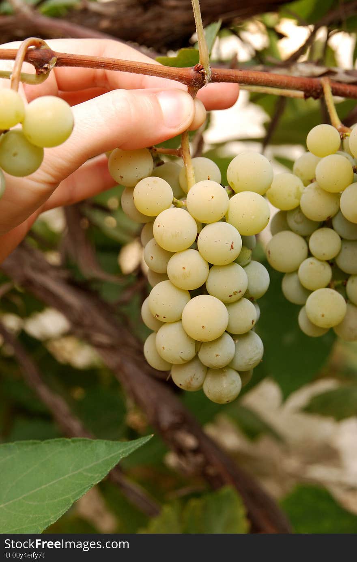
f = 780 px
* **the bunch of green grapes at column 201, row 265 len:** 4 inches
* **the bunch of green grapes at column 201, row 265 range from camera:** 12 inches
